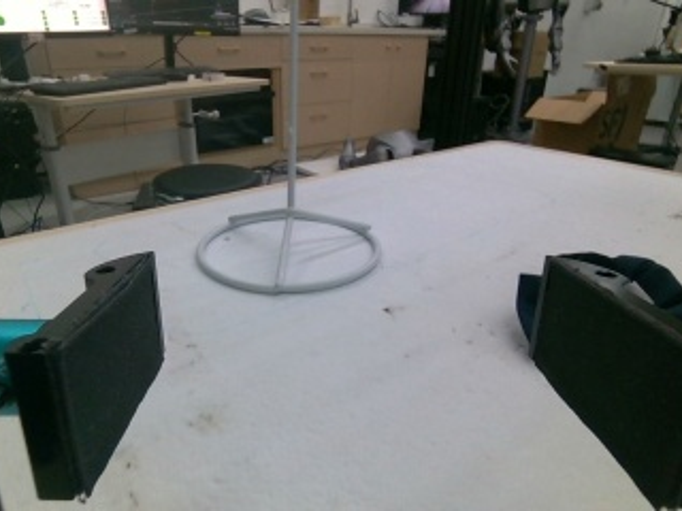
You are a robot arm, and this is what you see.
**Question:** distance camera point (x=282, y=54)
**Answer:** 2.80m

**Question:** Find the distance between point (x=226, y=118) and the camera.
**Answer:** 2.76m

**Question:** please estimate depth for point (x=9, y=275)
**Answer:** 0.30m

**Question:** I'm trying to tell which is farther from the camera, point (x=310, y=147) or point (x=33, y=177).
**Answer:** Point (x=310, y=147)

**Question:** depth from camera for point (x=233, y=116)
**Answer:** 2.79m

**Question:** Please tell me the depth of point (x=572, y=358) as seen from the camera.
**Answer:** 0.09m

